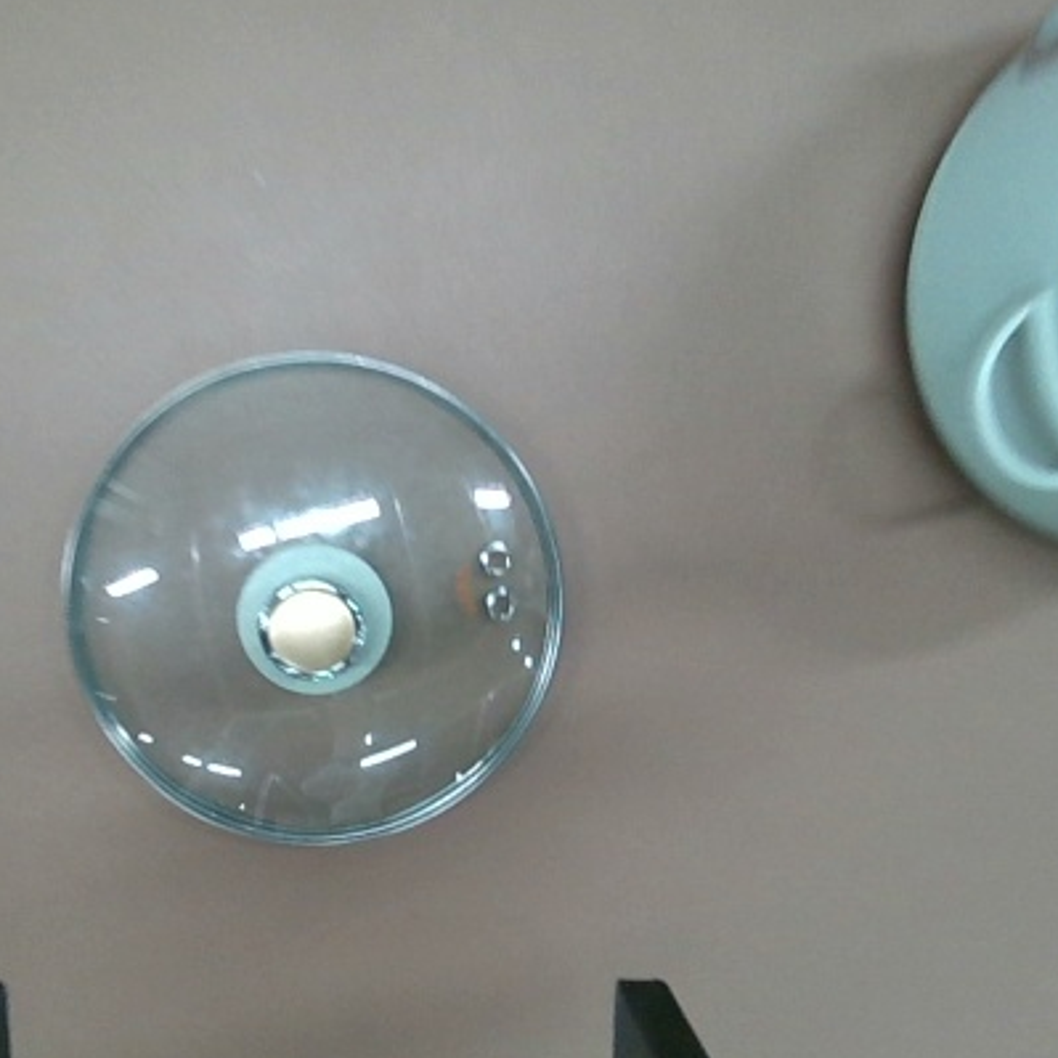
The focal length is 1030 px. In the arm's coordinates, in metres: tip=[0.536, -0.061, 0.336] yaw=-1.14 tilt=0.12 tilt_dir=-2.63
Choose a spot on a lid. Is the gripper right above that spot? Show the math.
Lid: pixel (311, 629)
Going straight down, the gripper lands at: (349, 614)
Gap right in the image ~ -0.016 m
Gap up in the image ~ -0.006 m
Image right, in the arm's axes = (cos(yaw), sin(yaw)) = (cos(-1.14), sin(-1.14)) = (0.418, -0.909)
Image up, in the arm's axes = (-sin(yaw), cos(yaw)) = (0.909, 0.418)
Move = gap right * image right + gap up * image up = -0.016 * (0.418, -0.909) + (-0.006) * (0.909, 0.418) = (-0.012, 0.012) m
Target = tip + move = (0.536, -0.061) + (-0.012, 0.012) = (0.524, -0.049) m
Length of the move = sqrt((-0.012)**2 + 0.012**2) = 0.017 m
Lined up (within 0.02 m)? 0.017 < 0.02, so yes
